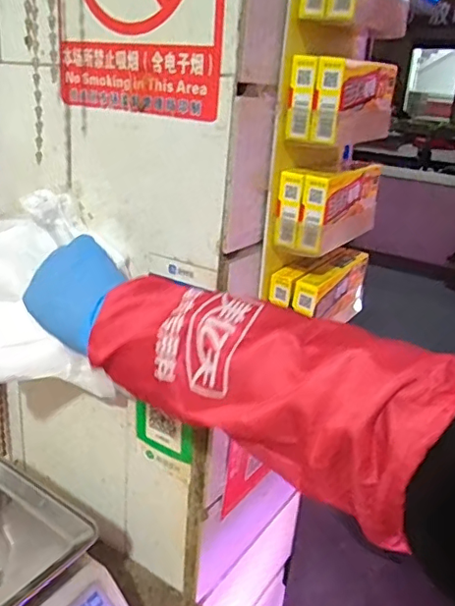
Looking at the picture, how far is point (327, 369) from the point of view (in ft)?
1.17

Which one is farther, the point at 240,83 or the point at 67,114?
the point at 67,114

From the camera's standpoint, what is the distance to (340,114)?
1.590ft

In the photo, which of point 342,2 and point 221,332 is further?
point 342,2

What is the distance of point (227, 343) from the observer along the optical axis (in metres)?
0.39

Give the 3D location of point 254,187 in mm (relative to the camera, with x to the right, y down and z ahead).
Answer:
(25, -109, 511)

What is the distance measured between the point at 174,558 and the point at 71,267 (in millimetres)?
383

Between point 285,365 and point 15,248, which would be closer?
point 285,365

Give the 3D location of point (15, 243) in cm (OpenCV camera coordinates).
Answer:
(-22.4, -6.3, 56.6)

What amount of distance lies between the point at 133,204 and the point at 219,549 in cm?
47.7

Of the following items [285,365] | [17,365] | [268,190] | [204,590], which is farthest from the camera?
[204,590]

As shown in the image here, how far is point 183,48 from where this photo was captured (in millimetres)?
461

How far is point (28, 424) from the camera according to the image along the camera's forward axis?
760mm

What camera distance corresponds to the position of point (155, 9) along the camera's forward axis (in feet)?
1.52

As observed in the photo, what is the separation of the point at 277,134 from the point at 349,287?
0.21 m

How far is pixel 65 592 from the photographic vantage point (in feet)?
1.80

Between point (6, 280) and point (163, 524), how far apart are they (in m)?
0.34

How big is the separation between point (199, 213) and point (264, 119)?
0.10m

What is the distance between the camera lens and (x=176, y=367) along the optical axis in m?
0.41

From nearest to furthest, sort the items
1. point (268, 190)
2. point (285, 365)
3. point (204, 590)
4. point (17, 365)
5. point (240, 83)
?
point (285, 365) → point (240, 83) → point (268, 190) → point (17, 365) → point (204, 590)

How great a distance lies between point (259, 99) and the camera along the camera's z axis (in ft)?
1.54

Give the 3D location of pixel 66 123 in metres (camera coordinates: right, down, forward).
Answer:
(-0.170, -0.190, 0.561)
